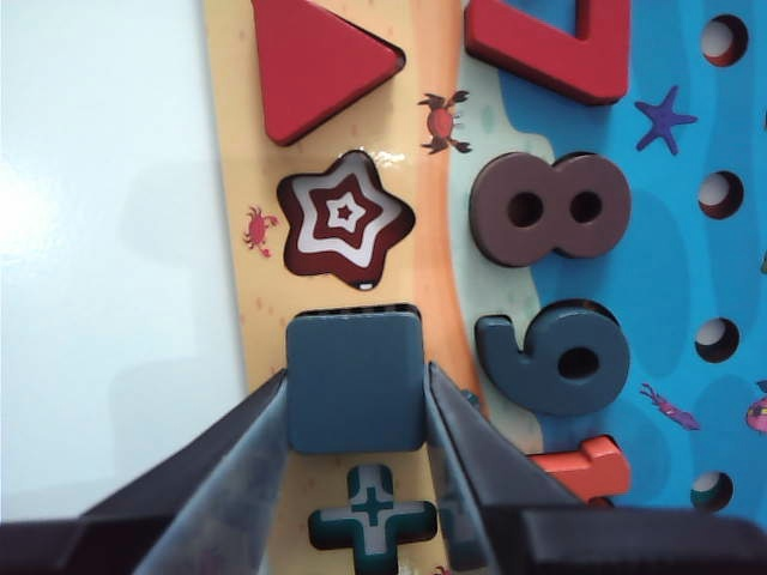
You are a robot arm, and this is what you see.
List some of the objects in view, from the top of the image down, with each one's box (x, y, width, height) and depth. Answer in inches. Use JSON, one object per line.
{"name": "red triangle block", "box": [252, 0, 153, 145], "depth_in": 4.8}
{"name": "red number seven block", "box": [465, 0, 165, 104], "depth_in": 5.0}
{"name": "brown number eight block", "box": [470, 152, 160, 115], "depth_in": 5.3}
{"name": "orange number one block", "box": [530, 436, 100, 66], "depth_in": 5.7}

